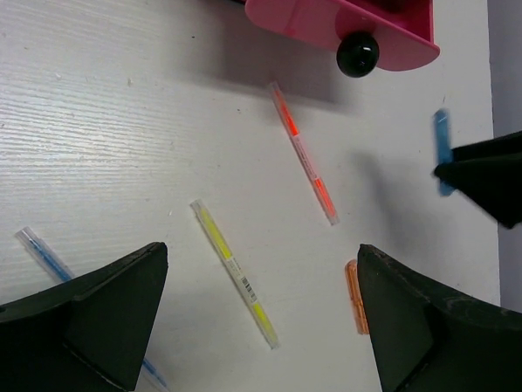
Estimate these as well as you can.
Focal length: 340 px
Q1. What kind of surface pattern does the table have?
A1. The table has a pale surface with fine, streaky wood-like grain.

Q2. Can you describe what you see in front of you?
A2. Slim pen-like items in red, yellow and blue lie on a pale table with a small orange-brown object, below a pink container with a round black knob, while black gripper parts show at the edges and a blurry dark shape holds something blue at the right.

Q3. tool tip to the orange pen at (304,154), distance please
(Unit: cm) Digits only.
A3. 20.0

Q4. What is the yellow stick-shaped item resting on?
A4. It is resting on a pale tabletop.

